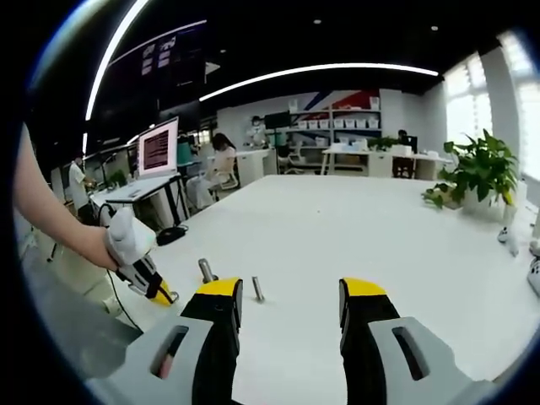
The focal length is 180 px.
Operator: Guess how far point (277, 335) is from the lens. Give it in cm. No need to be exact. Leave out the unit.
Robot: 22
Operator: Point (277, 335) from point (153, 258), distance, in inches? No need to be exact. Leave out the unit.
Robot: 16
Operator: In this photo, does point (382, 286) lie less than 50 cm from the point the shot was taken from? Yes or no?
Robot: yes
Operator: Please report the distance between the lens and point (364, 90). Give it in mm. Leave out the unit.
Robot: 4532
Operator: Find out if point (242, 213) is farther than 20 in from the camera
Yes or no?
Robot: yes
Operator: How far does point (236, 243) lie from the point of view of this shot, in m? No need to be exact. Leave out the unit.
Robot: 0.48
